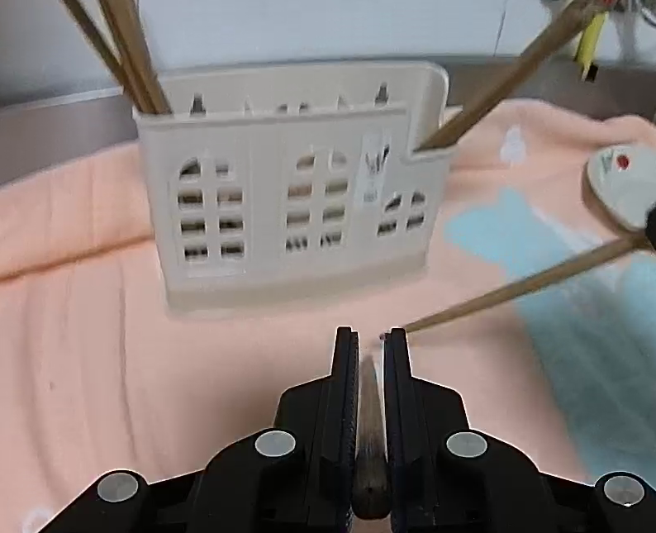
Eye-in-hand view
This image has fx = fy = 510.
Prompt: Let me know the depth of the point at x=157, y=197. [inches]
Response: 10.4 in

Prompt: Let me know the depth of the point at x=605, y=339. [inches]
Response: 12.9 in

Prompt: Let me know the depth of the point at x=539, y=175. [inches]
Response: 19.1 in

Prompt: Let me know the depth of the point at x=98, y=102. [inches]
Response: 12.6 in

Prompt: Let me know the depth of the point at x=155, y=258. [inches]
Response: 14.2 in

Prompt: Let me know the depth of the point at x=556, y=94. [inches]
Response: 18.7 in

